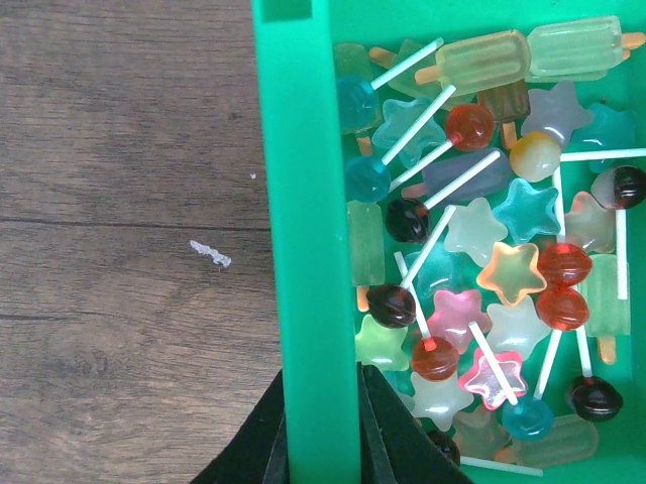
Compute the up-down displacement of the blue star candy at pixel column 526, row 211 from the gripper's pointing axis in the gripper's frame. [mm] Format: JSON Count down as positive.

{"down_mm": -29}

How far does the TCP still need to travel forward to reach the level of the blue star candy at pixel column 526, row 211, in mm? Format: JSON

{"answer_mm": 44}

In which direction and by how much should the end effector translate sideways to align with the green tray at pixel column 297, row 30, in mm? Format: JSON Count left as positive.

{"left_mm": 5}

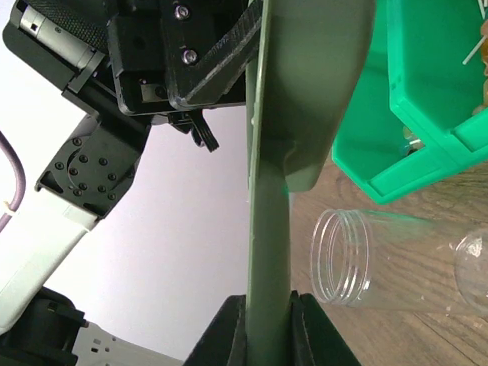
Compute the up-down displacement of the green plastic bin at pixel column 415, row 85 from the gripper's pointing axis in the gripper's frame. [mm] Format: JSON Positive means down.

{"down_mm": -14}

How far does the TCP still need to travel forward to reach the level of the green plastic bin, in mm? Format: JSON

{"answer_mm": 199}

In which direction and by how much should the end effector translate sideways to align with the green plastic bin, in mm? Format: JSON Use signs: + is left.

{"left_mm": -101}

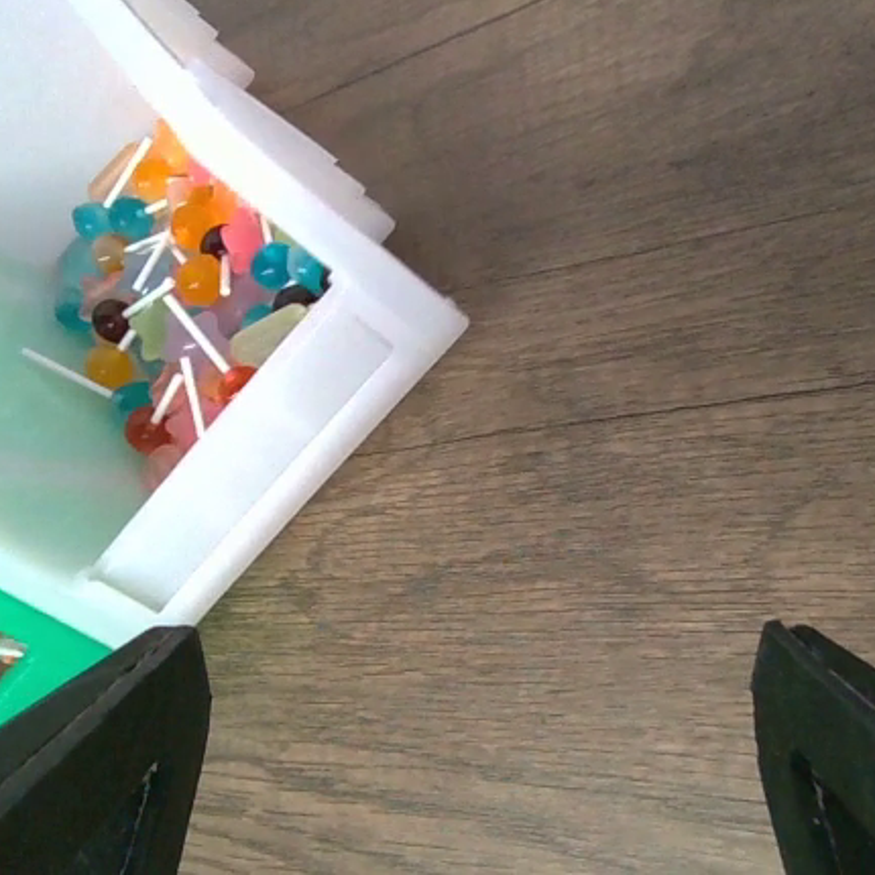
Compute the up-down displacement of the white bin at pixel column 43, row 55 from the gripper's pointing axis in the gripper's frame. [mm] Format: JSON Count down as positive.

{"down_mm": -61}

How far does the TCP still need to travel forward to reach the level of the white bin, in mm? Format: JSON

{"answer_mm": 193}

In which direction and by how much should the end effector translate sideways to align with the white bin, in mm? Format: JSON Count left as positive.

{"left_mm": 136}

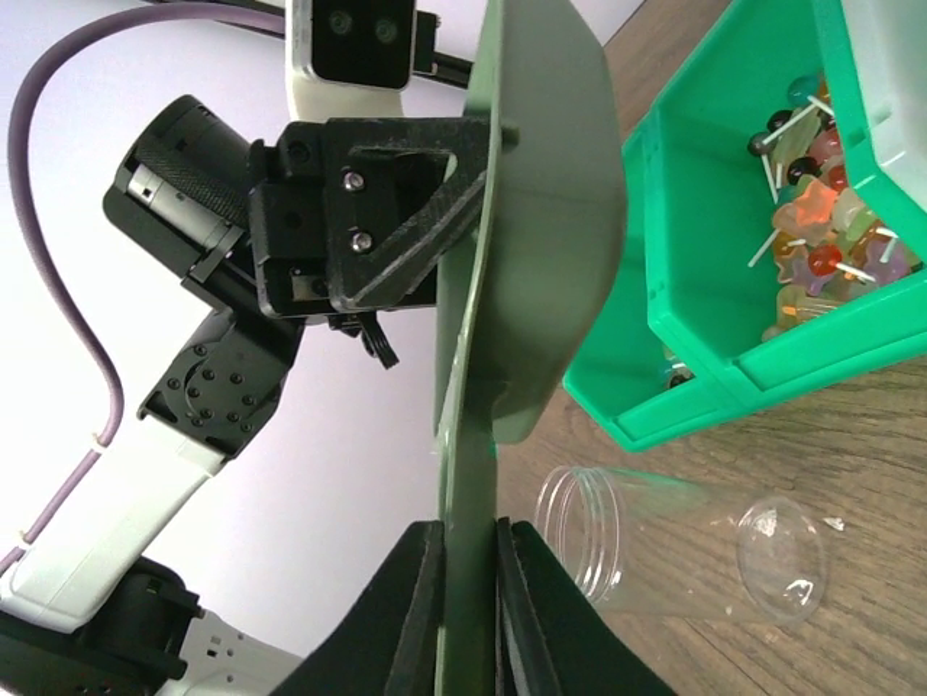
How far does the TCP still need to travel forward to reach the level of the green plastic bin at pixel column 690, row 296, in mm? Format: JSON

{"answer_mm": 196}

In which direction and by how much should the end effector translate sideways to align with the green plastic bin at pixel column 690, row 296, in mm? Format: JSON Positive means left.

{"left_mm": -111}

